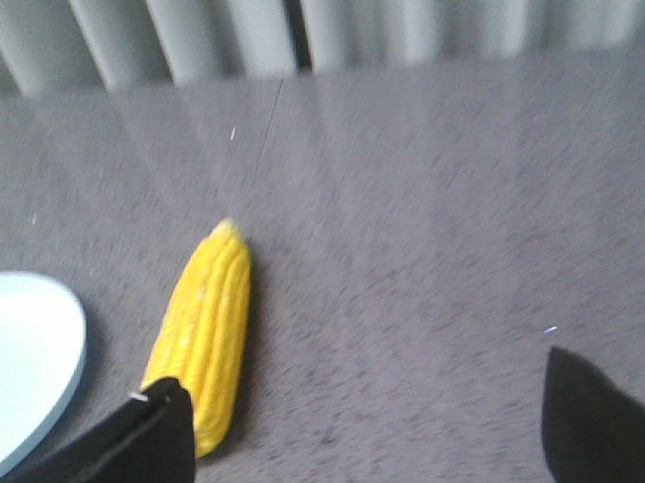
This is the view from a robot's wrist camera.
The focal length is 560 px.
In this wrist-cam shot, is the cob on the left or the right side of the fingers?
a. left
b. right
a
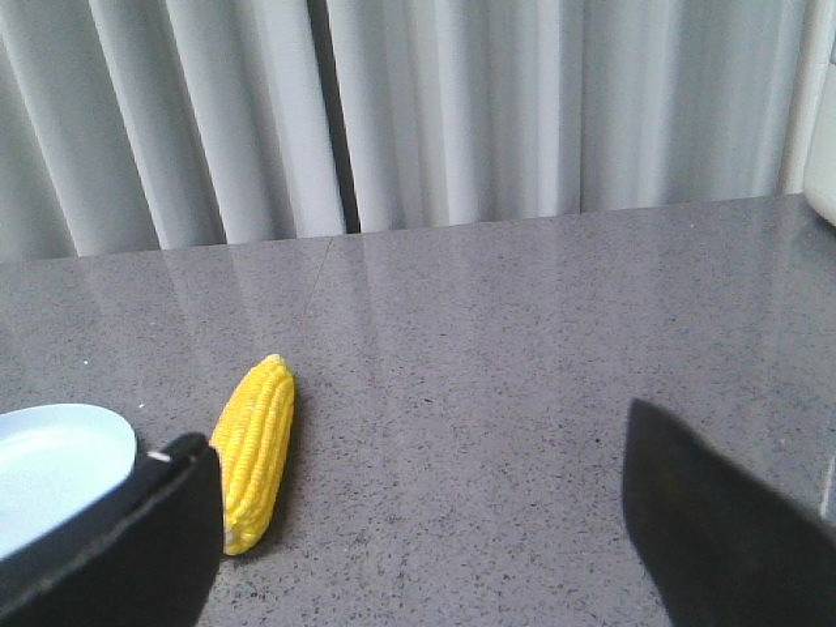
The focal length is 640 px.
In this wrist-cam shot, is the plate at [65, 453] on the left or the right side of the fingers?
a. left
b. right
a
